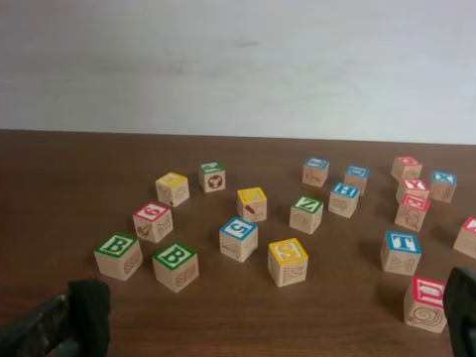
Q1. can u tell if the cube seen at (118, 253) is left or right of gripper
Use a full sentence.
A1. The lateral correction needed for the cube seen at (118, 253) is to the left.

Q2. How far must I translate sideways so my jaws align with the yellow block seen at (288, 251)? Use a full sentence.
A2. The side offset from the fingertips to the yellow block seen at (288, 251) works out to 2.0 centimetres right.

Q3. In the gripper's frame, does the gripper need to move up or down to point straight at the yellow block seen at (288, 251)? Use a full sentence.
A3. In the gripper's own frame, the vertical direction toward the yellow block seen at (288, 251) is down.

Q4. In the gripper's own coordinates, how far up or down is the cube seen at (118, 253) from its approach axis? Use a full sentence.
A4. For the arm to point straight at the cube seen at (118, 253), its up/down shift in the tool frame is 12.0 centimetres down.

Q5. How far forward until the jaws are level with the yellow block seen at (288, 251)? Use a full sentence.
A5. Along where the gripper points, the separation between its tips and the yellow block seen at (288, 251) is 17.6 centimetres.

